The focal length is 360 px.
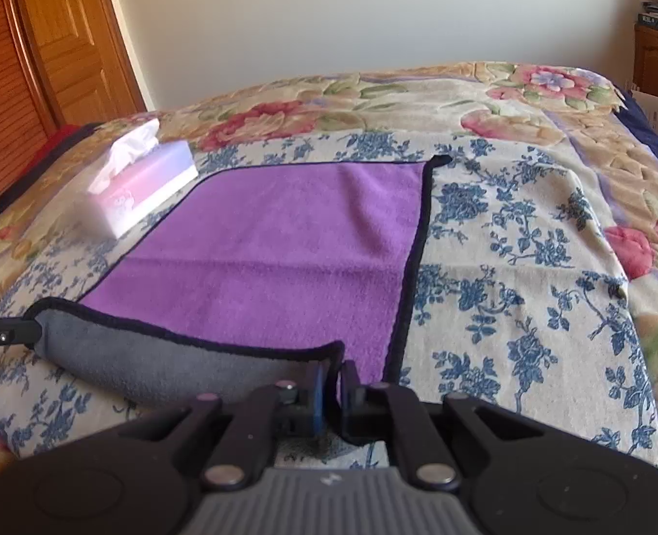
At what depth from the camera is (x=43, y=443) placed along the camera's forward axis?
155 mm

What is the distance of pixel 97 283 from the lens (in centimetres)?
27.1

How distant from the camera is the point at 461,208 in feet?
0.888

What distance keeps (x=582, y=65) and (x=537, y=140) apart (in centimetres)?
113.0

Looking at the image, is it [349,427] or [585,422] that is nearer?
[349,427]

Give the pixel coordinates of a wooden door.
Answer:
[38, 47]

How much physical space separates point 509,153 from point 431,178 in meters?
0.113

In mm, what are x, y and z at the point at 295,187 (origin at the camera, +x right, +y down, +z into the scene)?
(-32, -76, 334)

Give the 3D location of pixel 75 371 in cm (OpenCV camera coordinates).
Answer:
(-16.6, 6.6, 18.5)

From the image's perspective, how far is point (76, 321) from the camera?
0.601 feet

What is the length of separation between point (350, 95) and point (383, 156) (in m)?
0.331

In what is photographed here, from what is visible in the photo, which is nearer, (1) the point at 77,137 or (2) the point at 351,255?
(2) the point at 351,255

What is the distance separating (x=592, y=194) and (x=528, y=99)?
333mm

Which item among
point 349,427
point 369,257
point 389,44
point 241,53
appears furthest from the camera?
point 241,53

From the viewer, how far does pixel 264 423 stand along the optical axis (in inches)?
2.80

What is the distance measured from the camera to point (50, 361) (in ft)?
0.665

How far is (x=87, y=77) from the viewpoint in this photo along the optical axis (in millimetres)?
1187

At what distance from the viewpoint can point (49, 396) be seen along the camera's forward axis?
18.6 cm
